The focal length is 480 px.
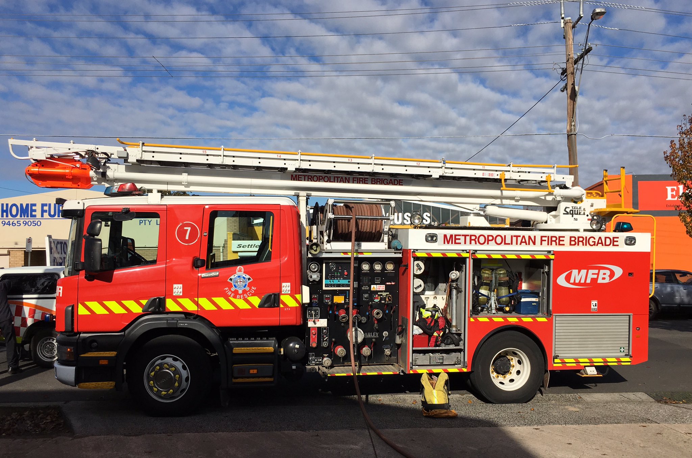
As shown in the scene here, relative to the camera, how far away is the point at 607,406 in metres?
6.85

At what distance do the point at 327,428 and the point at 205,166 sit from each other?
12.9ft

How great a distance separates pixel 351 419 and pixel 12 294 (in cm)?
713

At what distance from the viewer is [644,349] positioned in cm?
708

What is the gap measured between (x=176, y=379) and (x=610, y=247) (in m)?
6.25

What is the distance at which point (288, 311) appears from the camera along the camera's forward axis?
6113mm

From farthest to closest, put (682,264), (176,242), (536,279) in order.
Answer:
(682,264), (536,279), (176,242)

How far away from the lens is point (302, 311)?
623 cm

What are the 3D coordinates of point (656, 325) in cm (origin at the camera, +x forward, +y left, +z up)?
(1431, -927, -288)

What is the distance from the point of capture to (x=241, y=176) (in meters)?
7.06

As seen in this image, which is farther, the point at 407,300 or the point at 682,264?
the point at 682,264

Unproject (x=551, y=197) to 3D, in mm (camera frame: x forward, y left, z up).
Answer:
(7758, -3324, 516)

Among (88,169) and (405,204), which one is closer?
(88,169)

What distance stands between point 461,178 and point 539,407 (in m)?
3.55

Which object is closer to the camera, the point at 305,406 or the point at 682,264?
the point at 305,406

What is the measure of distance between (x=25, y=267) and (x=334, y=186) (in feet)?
22.2

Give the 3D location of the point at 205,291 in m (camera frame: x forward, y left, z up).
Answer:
(5.99, 1.76, -0.78)

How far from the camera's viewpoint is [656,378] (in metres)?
8.58

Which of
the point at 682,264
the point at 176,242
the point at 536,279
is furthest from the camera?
the point at 682,264

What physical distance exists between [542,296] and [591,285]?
2.33 feet

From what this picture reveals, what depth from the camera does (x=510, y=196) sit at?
25.9ft

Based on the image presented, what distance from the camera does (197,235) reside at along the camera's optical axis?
6070mm

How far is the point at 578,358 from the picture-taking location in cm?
689
